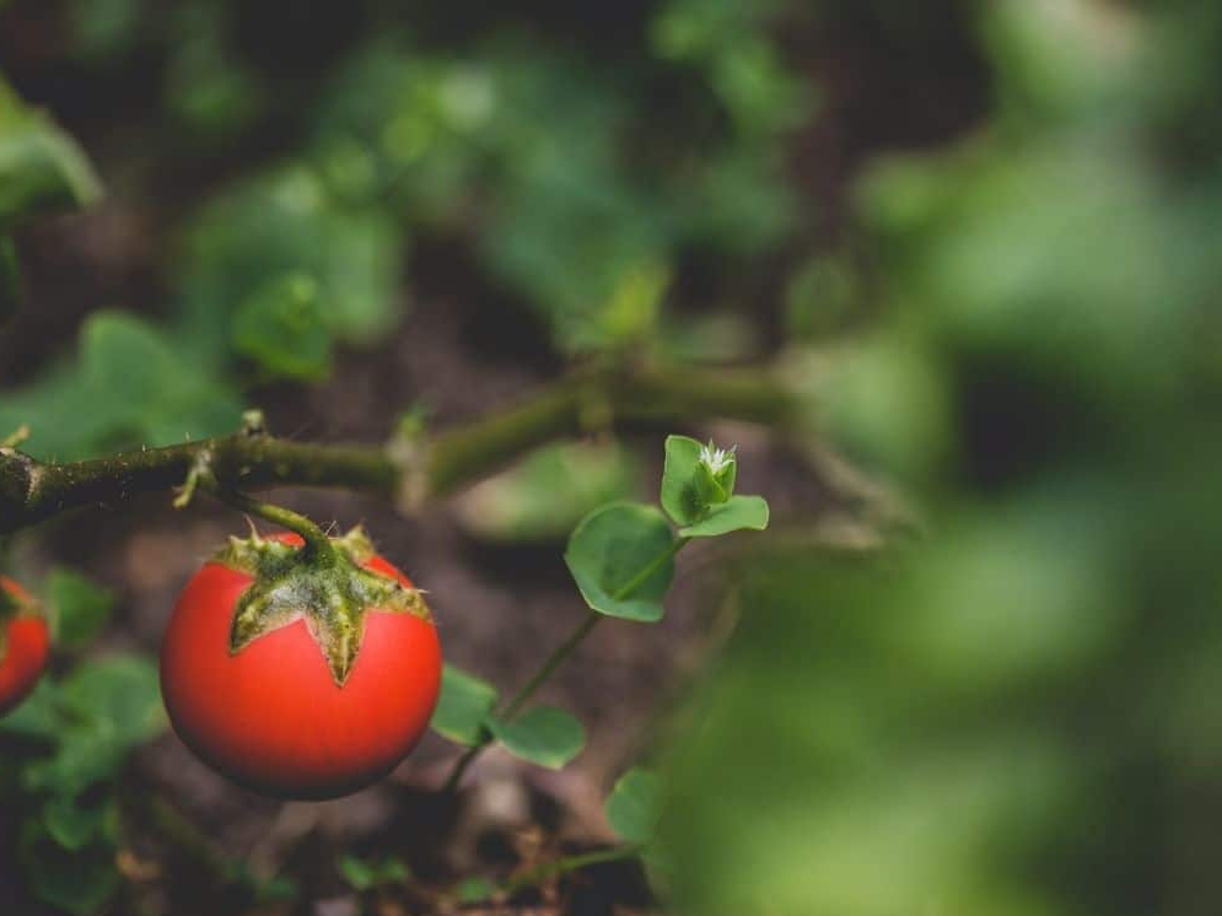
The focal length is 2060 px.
> Which is nearer to the camera, would you say: the blurred leaf seen at (x=116, y=397) or the spot at pixel (x=1200, y=501)?
A: the spot at pixel (x=1200, y=501)
B: the blurred leaf seen at (x=116, y=397)
A: the spot at pixel (x=1200, y=501)
> Please report the distance between the lens and the ripe cherry tomato seen at (x=295, y=690).
A: 18.8 cm
B: 135.7 cm
C: 70.2 cm
D: 36.3 cm
A: 18.8 cm
> Checking: how far is the plant stem seen at (x=555, y=662) from my camera right now?
A: 70.4 cm
B: 38.3 cm
C: 129.5 cm
D: 20.8 cm
D: 20.8 cm
> Is the thorny stem seen at (x=366, y=467) in front of the tomato calyx seen at (x=315, y=592), as seen from the camera?
A: No
B: Yes
A: No
> Check whether the distance from the camera to the spot at pixel (x=976, y=662) is below 13 cm.
A: No
B: Yes
A: No
> Give the 3D distance separating the thorny stem seen at (x=366, y=467) and the blurred leaf seen at (x=116, y=397).
A: 2.1 cm
B: 3.6 cm
B: 3.6 cm
> the depth at the spot at pixel (x=1087, y=402)?
A: 67.4 cm
B: 16.7 cm
C: 33.5 cm
D: 135.4 cm
B: 16.7 cm
> For the log: distance between the plant stem seen at (x=555, y=662) and the ripe cherry tomato seen at (x=295, y=690)?
A: 3.1 cm
B: 6.5 cm
A: 3.1 cm
